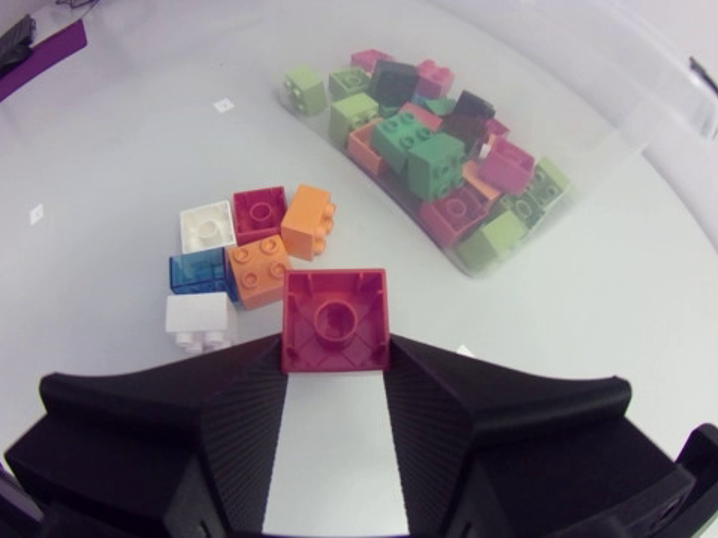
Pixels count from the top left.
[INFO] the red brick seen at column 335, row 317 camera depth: 10.6 centimeters
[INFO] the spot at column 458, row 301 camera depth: 20.7 centimeters
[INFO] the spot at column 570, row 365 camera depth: 19.5 centimeters
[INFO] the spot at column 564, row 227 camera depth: 25.2 centimeters
